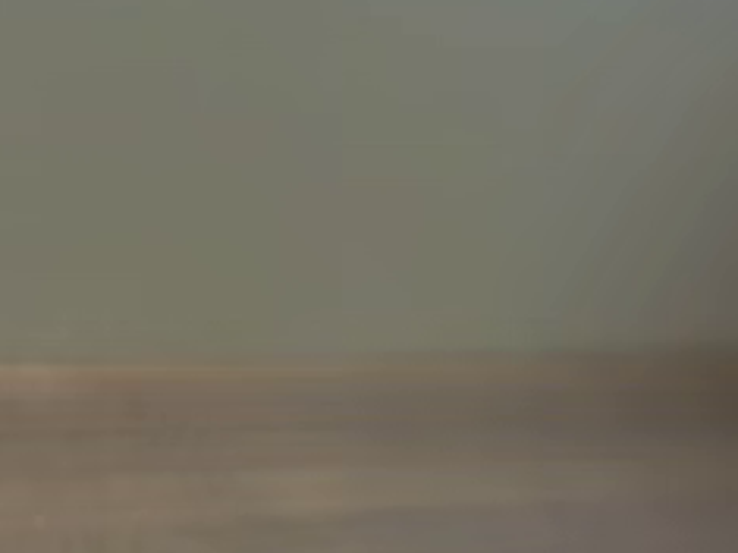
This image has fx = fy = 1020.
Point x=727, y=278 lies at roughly 34.1 in from the camera.
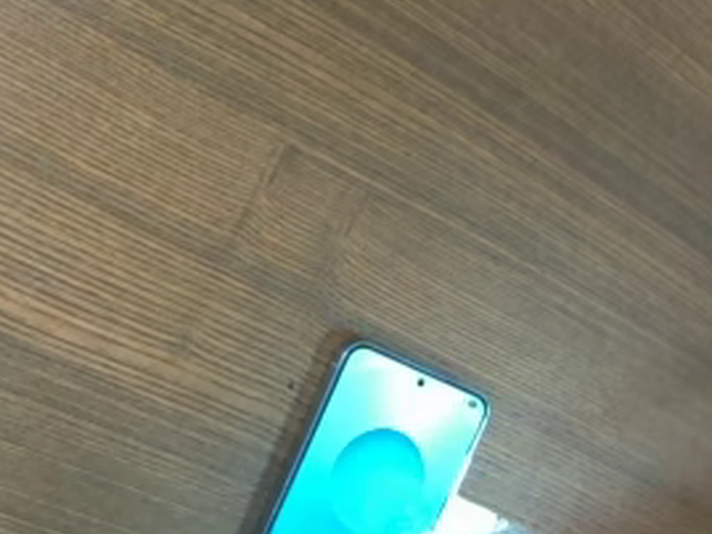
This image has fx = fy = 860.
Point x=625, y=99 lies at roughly 15.0 in from the camera.
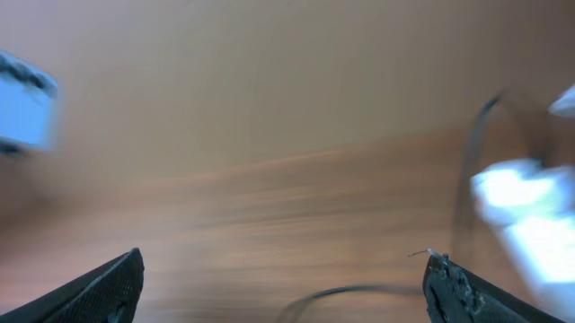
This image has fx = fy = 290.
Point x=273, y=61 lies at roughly 22.9 in from the camera.
